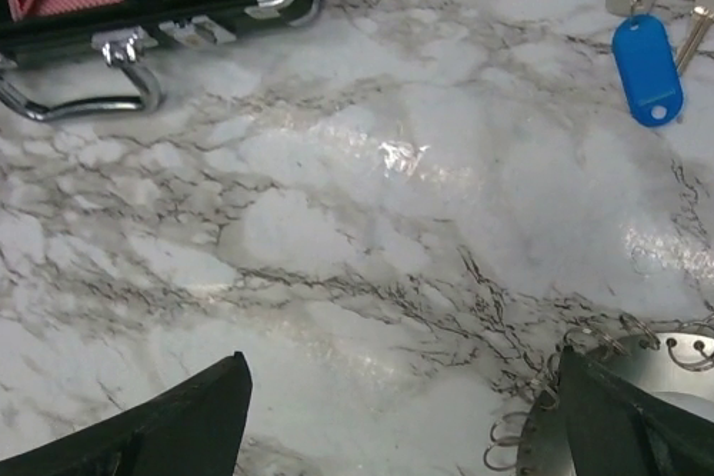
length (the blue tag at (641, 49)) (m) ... 0.049
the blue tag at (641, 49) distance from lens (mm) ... 243
